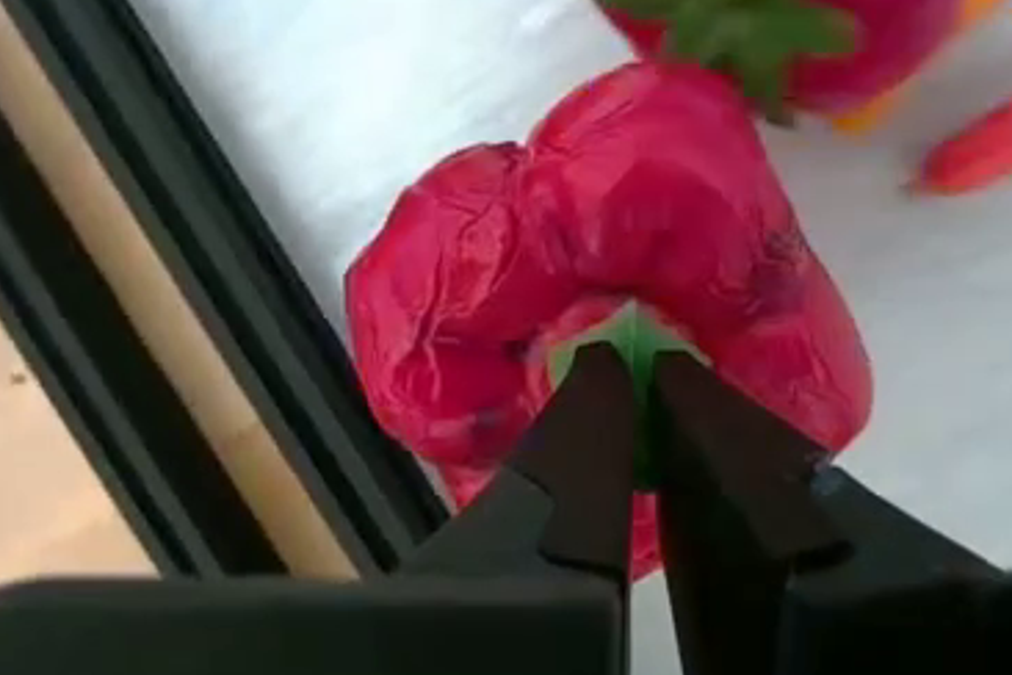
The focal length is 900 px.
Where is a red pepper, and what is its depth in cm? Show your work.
Pixel: (579, 222)
Edges: (388, 428), (796, 224)
Size in the image = sqrt((796 - 388)^2 + (428 - 224)^2) = 456 px
Actual size: about 5.9 cm
Distance from the camera = focal length * actual size / size in the image = 900 * 5.9 / 456 = 11.6 cm
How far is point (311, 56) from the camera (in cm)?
21.3
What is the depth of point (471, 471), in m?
0.110
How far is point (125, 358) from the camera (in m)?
0.227
